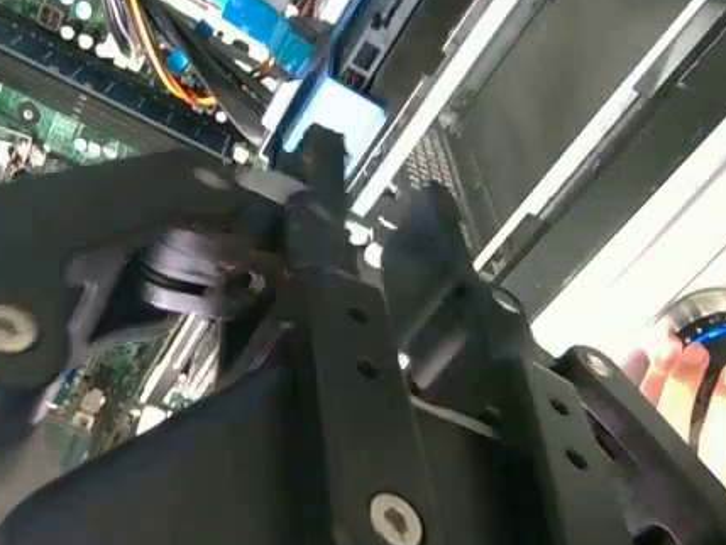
Checking the surface at x=332, y=78 against the surface at x=214, y=109, the one with less depth is the surface at x=332, y=78.
Between the surface at x=369, y=146 and the surface at x=503, y=334, the lens is nearest to the surface at x=503, y=334.
The surface at x=34, y=119 lies at roughly thirty-four centimetres from the camera.
Looking through the camera, the surface at x=451, y=114 is about thirty-six centimetres away.
Between the surface at x=451, y=114 and the surface at x=34, y=119, the distance is twenty-two centimetres.
The distance separating the surface at x=503, y=334 and the surface at x=332, y=78 is roughly eleven centimetres.
